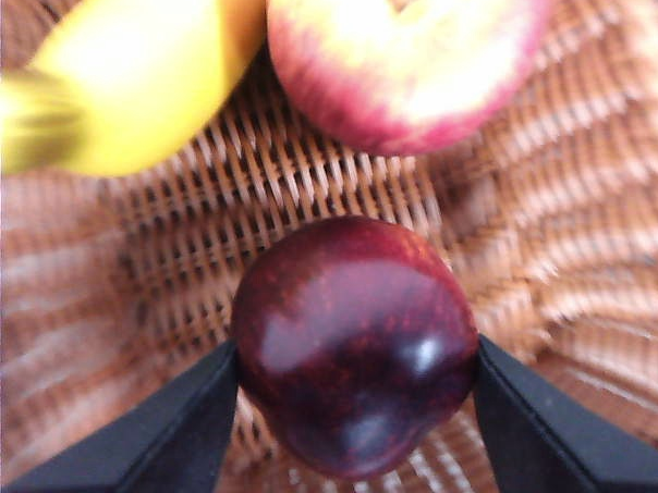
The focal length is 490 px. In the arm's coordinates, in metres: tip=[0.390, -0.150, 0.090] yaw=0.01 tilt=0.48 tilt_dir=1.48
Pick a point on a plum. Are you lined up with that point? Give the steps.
Plum: pixel (354, 347)
Going straight down, the gripper lands at: (360, 351)
Gap right in the picture ≈ -0.003 m
Gap up in the picture ≈ 0.003 m
Picture right, in the arm's axes = (cos(yaw), sin(yaw)) = (cos(0.01), sin(0.01)) = (1.000, 0.010)
Picture up, in the arm's axes = (-sin(yaw), cos(yaw)) = (-0.010, 1.000)
Move = gap right × picture right + gap up × picture up = -0.003 × (1.000, 0.010) + 0.003 × (-0.010, 1.000) = (-0.003, 0.003) m
Target = tip + move = (0.390, -0.150) + (-0.003, 0.003) = (0.387, -0.147) m
Distance to move = √((-0.003)² + 0.003²) = 0.004 m
Lined up (within 0.02 m)? 0.004 < 0.02, so yes
